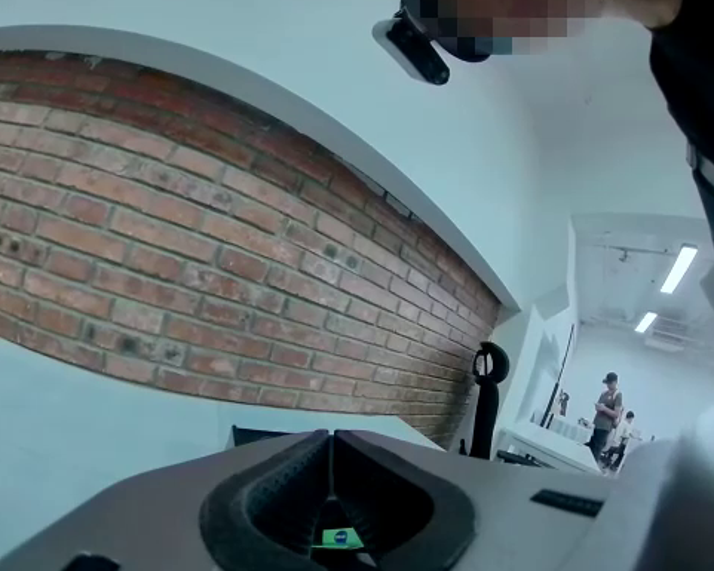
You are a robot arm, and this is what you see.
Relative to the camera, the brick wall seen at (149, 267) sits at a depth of 33.3 centimeters.
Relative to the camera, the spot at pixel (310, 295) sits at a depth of 54.5 centimeters.
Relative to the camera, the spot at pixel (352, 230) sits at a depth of 61.1 centimeters.
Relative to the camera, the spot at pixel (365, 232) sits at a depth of 63.6 centimeters.
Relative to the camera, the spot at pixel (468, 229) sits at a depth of 70.9 centimeters.
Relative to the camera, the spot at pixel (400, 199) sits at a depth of 63.6 centimeters.
